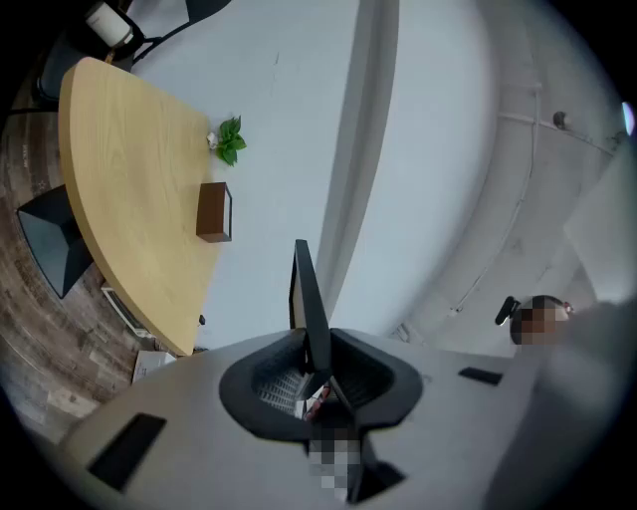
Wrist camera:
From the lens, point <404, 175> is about 77.9 centimeters away.
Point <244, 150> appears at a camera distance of 59.2 centimeters.
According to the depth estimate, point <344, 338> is 9.1 centimeters from the camera.
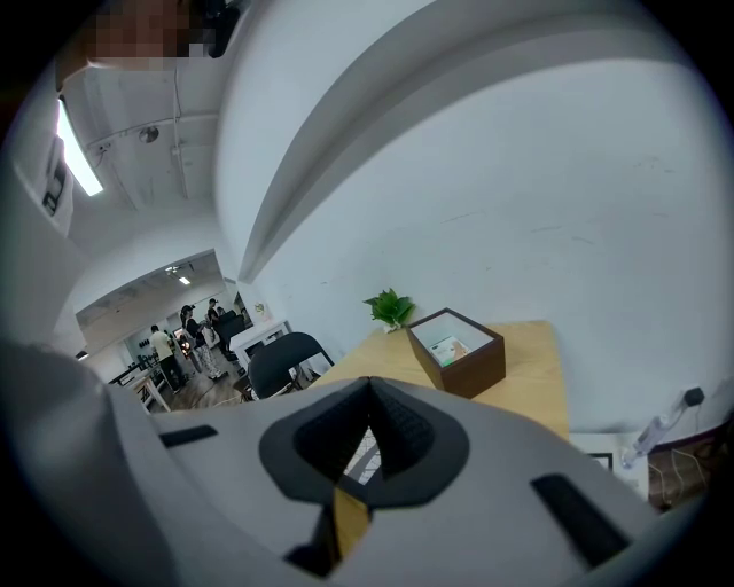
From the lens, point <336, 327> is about 108.1 centimeters away.
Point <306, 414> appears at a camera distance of 6.2 centimeters.
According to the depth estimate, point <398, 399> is 7.7 centimeters from the camera.
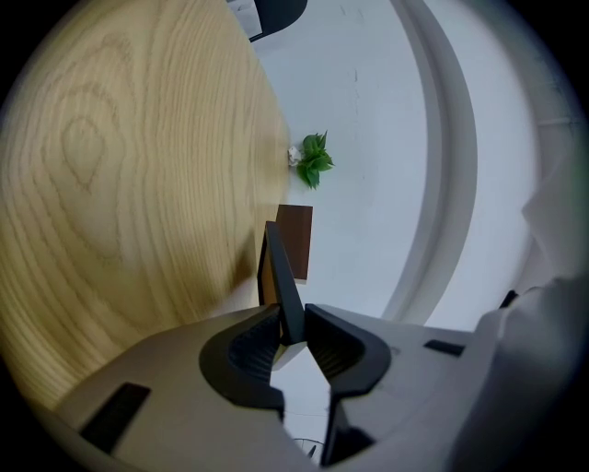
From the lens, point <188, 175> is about 8.6 centimeters away.
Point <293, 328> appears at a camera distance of 9.2 centimeters.
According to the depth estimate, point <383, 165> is 49.0 centimeters from the camera.
